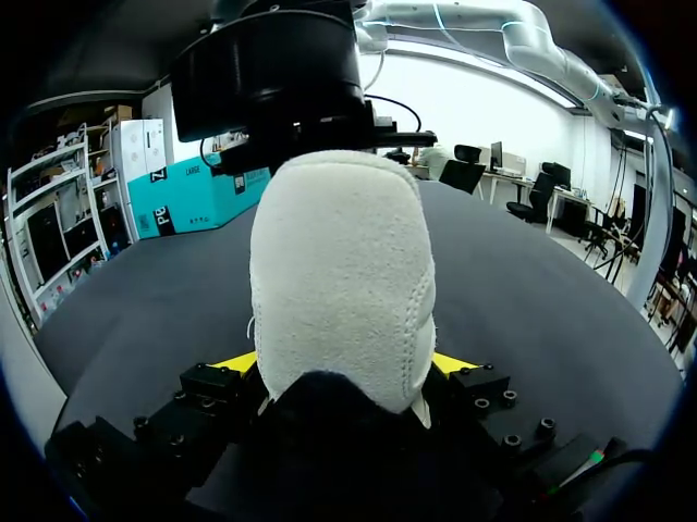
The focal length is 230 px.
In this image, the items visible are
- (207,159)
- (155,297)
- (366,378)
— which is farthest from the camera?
(207,159)

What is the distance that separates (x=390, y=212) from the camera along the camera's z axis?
6.5 cm

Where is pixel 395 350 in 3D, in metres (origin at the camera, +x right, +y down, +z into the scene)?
(0.015, 0.025, 0.064)

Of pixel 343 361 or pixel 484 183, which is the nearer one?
pixel 343 361

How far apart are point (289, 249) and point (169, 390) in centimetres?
14.2

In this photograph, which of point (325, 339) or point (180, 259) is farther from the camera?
point (180, 259)

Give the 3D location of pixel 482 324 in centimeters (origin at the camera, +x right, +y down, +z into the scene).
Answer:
(11.1, 4.7, 15.9)

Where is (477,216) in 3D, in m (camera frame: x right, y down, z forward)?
(0.289, -0.110, 0.440)

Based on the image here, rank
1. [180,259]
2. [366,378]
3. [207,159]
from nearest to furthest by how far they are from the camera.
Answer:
[366,378]
[180,259]
[207,159]

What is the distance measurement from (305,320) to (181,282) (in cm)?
25.3

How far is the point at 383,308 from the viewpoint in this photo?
0.063m

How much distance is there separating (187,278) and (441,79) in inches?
147.86

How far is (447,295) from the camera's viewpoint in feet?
0.651

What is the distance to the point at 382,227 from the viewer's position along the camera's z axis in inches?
2.54

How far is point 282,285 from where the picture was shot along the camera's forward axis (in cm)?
6.6

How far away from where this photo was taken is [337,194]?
0.065 meters

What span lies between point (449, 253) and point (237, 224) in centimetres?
39.1

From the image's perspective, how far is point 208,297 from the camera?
0.668 ft

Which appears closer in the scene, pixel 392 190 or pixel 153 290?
pixel 392 190

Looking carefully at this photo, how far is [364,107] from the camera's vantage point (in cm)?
9.2

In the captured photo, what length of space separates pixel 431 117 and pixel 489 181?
1.219 meters

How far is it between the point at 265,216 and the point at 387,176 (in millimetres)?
40

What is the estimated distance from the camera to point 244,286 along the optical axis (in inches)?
8.77
